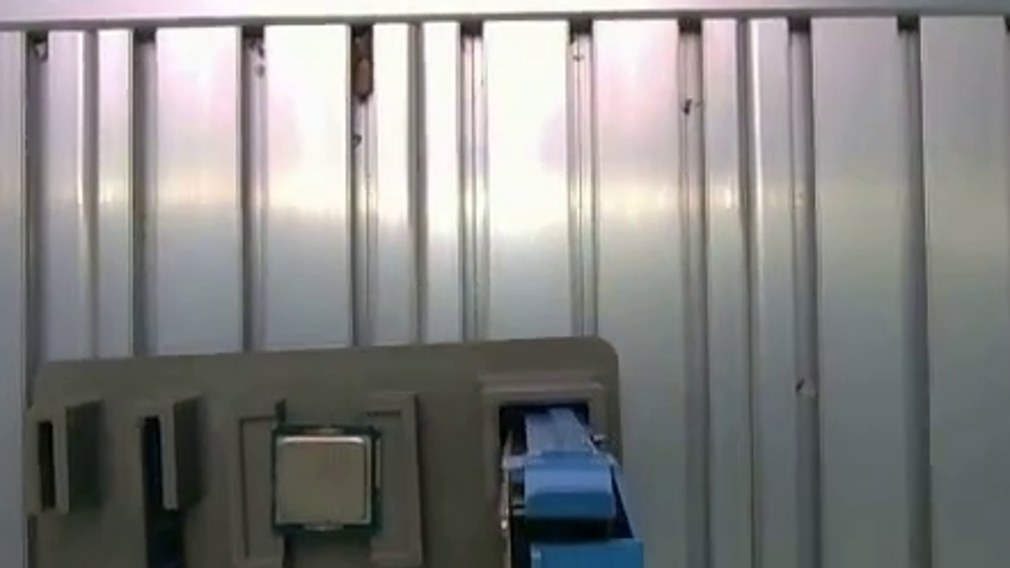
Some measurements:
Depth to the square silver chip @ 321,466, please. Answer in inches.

12.0 in

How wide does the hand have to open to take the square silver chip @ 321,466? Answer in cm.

3.3 cm

